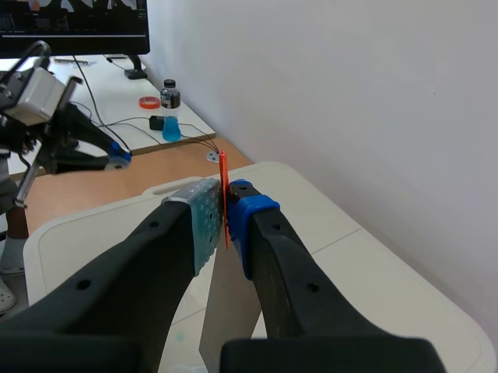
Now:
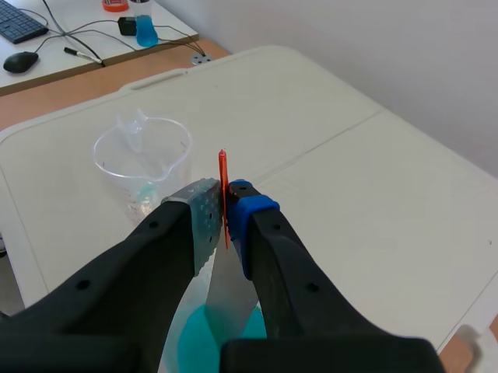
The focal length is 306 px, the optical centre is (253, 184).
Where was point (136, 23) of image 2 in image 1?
[164, 122]
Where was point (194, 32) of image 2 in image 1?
[212, 131]
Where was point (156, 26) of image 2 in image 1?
[180, 124]
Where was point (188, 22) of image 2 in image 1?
[208, 122]
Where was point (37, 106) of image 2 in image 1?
[70, 187]
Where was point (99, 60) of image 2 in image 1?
[128, 150]
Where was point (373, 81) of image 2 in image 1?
[358, 195]
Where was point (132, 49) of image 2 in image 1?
[157, 142]
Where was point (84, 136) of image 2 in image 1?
[110, 233]
